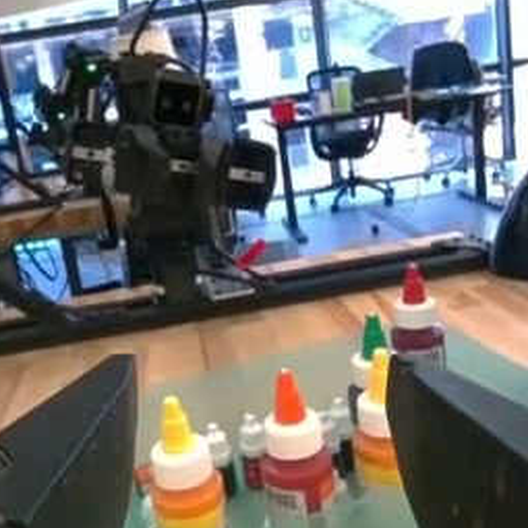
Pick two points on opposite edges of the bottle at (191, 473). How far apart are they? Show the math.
True size ~ 2.7 cm
Endpoints: (155, 480), (214, 469)
Apparent size = sqrt((214 - 155)**2 + (480 - 469)**2) = 60 px
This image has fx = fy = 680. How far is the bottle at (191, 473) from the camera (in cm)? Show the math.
Depth = focal length * true size / apparent size = 680 * 2.7 / 60 = 30.6 cm
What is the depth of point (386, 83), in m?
4.134
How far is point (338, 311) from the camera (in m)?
0.733
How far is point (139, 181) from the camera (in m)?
0.575
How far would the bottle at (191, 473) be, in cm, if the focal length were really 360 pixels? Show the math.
Depth = focal length * true size / apparent size = 360 * 2.7 / 60 = 16.2 cm
